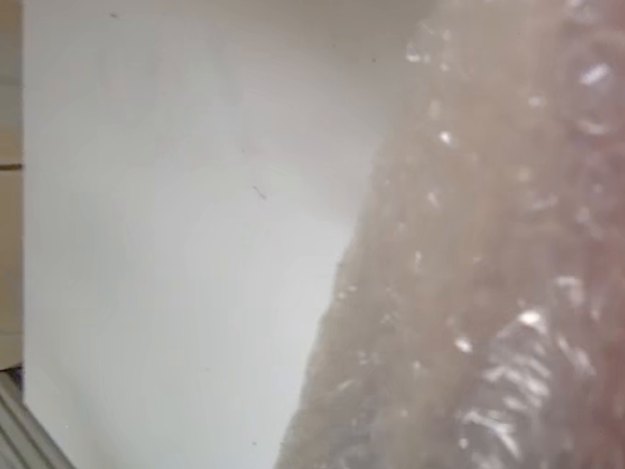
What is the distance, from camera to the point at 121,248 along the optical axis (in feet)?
1.403

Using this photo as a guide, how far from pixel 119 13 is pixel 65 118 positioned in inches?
4.24

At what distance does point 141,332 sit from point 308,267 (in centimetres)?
16.8

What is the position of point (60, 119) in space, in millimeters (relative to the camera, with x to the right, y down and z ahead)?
(-161, -70, 503)

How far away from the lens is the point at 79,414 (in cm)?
49.4

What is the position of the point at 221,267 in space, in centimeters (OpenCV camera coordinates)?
(-4.0, 1.6, 33.2)

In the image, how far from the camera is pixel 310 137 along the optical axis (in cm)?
27.1

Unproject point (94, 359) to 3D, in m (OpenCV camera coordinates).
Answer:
(-0.136, 0.080, 0.467)

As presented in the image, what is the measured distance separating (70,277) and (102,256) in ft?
0.188

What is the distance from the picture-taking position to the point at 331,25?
0.259 metres

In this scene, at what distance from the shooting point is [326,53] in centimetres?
26.2

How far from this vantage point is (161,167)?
37.8cm

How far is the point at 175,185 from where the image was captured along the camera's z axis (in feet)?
1.204

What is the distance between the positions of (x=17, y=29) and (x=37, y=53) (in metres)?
0.123

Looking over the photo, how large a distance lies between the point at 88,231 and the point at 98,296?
0.041 metres

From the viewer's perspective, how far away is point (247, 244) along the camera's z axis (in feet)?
1.021

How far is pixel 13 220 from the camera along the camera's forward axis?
0.663 m
